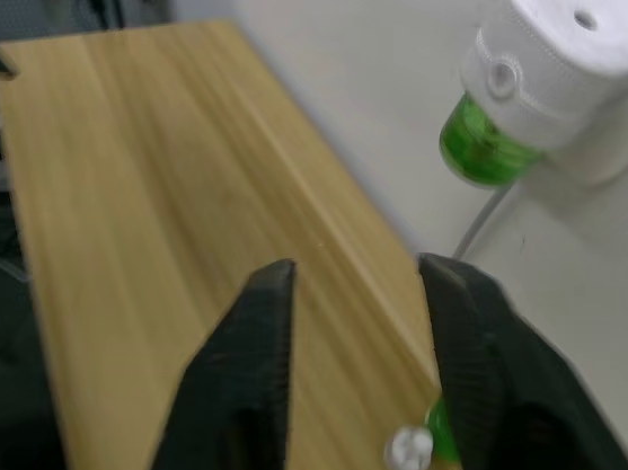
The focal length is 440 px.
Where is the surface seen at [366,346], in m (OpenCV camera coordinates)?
(0.041, 0.086, 0.342)

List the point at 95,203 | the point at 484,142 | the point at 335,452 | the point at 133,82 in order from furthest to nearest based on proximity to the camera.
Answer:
the point at 133,82 > the point at 95,203 > the point at 335,452 > the point at 484,142

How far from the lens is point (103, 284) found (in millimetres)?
340

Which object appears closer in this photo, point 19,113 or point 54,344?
point 54,344

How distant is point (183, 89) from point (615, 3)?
0.444 meters

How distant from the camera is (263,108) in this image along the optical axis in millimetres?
503

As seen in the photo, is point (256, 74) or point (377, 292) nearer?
point (377, 292)

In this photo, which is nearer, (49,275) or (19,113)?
(49,275)

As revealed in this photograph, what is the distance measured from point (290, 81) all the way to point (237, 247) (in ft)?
0.833

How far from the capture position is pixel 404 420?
0.313m

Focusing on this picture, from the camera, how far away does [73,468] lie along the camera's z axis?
0.876ft

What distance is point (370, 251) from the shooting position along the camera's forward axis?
398 millimetres

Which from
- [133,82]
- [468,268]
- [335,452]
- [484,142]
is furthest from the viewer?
[133,82]

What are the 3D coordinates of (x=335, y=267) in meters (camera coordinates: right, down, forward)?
(0.018, 0.028, 0.381)

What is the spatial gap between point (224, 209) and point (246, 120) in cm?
13.2

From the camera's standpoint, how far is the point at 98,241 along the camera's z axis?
36.3 centimetres

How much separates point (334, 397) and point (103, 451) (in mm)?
151

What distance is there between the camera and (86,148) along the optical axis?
42.7 centimetres

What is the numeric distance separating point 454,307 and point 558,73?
4.23 inches

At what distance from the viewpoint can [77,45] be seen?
1.776 ft

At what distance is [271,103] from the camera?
1.687 feet

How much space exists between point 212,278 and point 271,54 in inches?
13.19

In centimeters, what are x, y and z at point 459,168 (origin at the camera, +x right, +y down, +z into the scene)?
(6.9, -3.1, 20.6)
